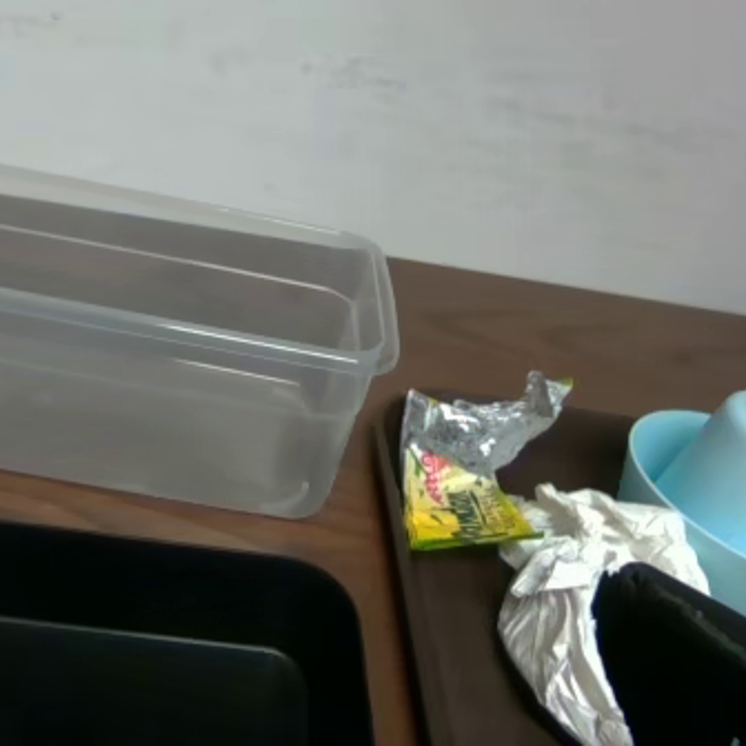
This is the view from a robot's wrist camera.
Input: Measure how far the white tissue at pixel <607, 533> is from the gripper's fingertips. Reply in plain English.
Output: The Euclidean distance from the gripper fingertips to the white tissue at pixel <607, 533> is 263 millimetres.
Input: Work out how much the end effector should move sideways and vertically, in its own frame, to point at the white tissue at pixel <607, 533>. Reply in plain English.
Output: In the gripper's own frame, pointing the fingers straight at the white tissue at pixel <607, 533> calls for a shift of 146 millimetres to the right and 135 millimetres down.
